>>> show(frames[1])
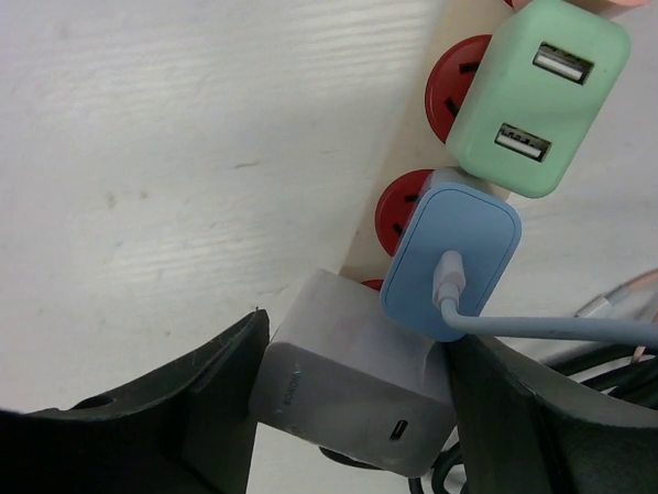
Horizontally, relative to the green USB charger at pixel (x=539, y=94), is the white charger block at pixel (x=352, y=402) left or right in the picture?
left
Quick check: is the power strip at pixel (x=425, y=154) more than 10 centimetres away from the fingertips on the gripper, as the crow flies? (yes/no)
no
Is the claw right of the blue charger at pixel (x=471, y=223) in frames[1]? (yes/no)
no
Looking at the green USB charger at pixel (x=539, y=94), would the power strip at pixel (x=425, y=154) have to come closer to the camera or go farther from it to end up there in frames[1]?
closer
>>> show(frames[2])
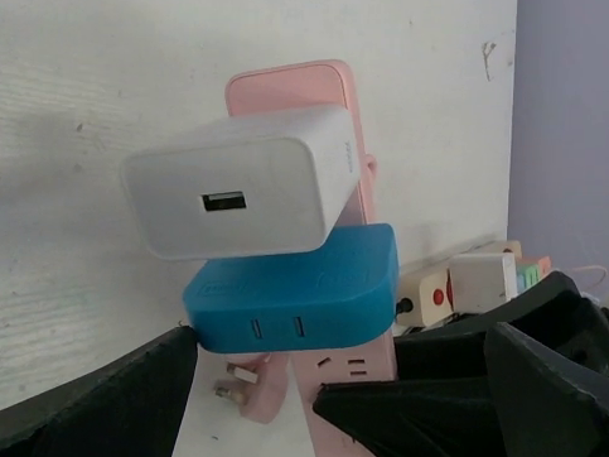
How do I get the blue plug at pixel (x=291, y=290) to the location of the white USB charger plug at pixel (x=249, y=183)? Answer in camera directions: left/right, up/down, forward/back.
left: 0.7 centimetres, up: 2.8 centimetres, back: 2.2 centimetres
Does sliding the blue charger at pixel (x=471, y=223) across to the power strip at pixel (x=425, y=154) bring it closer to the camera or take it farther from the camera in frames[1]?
farther
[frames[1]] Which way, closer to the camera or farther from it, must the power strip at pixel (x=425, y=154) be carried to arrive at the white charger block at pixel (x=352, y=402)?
closer
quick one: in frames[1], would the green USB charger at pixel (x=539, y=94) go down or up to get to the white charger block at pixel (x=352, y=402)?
down
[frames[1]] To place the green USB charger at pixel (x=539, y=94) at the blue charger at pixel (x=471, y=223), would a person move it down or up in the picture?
down
